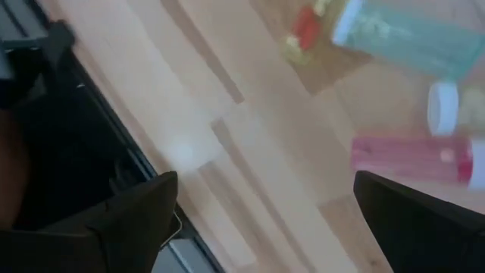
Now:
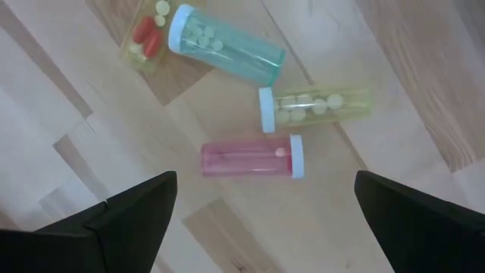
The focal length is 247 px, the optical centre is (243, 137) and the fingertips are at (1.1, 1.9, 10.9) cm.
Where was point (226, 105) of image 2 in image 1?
[385, 98]
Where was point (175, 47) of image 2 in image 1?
[339, 40]
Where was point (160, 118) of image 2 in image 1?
[307, 110]
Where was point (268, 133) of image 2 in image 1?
[440, 135]
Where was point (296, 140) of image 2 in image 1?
[480, 147]
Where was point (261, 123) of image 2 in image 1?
[427, 122]
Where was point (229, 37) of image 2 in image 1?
[404, 26]
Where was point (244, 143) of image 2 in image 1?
[401, 141]
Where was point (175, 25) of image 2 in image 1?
[344, 19]
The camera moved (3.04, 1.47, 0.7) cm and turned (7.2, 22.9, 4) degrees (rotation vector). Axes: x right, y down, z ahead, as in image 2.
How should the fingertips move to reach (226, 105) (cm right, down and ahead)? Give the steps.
Match in image 1: (385, 98)
Lens distortion: small
With the camera's turn undone = (385, 98) rotated by (-7.2, -22.9, -4) degrees = (271, 127)
Parallax in x = 271 - 226 = 45 px
Pixels from centre = 271 - 243 = 28 px
Depth = (focal length * move right - pixels from centre * move ahead) / parallax = (247 * 3.04 - 28 * 0.7) / 45 = (750.88 - 19.6) / 45 = 731.28 / 45 = 16.3 cm
Right of the camera = (x - centre x) * depth / focal length = (226 - 243) * 16.3 / 247 = -1.1 cm
Down from the camera = (y - centre y) * depth / focal length = (105 - 137) * 16.3 / 247 = -2.1 cm
Offset = (right, down, depth) - fingertips = (-1.1, -2.1, 16.3) - (1.1, 1.9, 10.9) = (-2.2, -4.0, 5.4) cm
Between the fingers? no
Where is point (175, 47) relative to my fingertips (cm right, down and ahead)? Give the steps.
Match in image 1: (339, 40)
Lens distortion: small
With the camera's turn undone = (339, 40) rotated by (-7.2, -22.9, -4) degrees = (229, 77)
Parallax in x = 229 - 175 = 54 px
Pixels from centre = 229 - 243 = -14 px
Depth = (focal length * move right - pixels from centre * move ahead) / parallax = (247 * 3.04 - (-14) * 0.7) / 54 = (750.88 - (-9.8)) / 54 = 760.68 / 54 = 14.1 cm
Right of the camera = (x - centre x) * depth / focal length = (175 - 243) * 14.1 / 247 = -3.9 cm
Down from the camera = (y - centre y) * depth / focal length = (47 - 137) * 14.1 / 247 = -5.1 cm
Offset = (right, down, depth) - fingertips = (-3.9, -5.1, 14.1) - (1.1, 1.9, 10.9) = (-5.0, -7.0, 3.2) cm
Between the fingers? no
